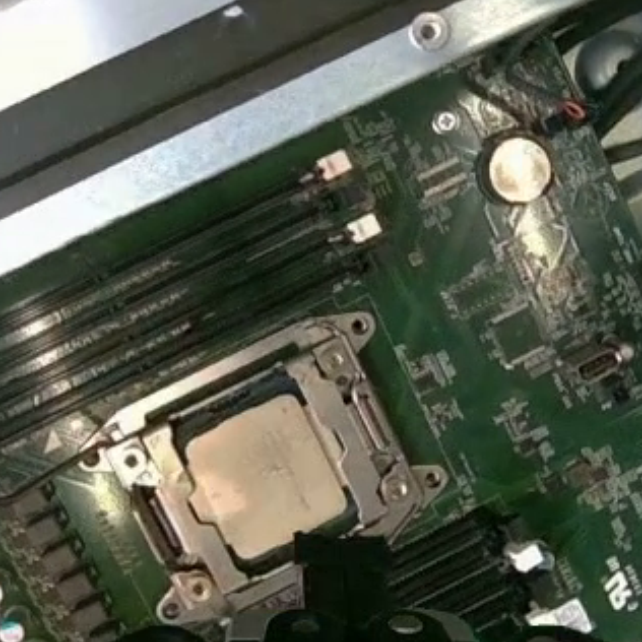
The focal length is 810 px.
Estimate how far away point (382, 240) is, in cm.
25.7
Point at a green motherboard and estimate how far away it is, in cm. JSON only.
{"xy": [519, 336], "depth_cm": 26.4}
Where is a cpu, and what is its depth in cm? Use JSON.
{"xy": [259, 476], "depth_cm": 25.2}
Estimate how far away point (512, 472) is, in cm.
26.7
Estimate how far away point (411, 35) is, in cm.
10.6
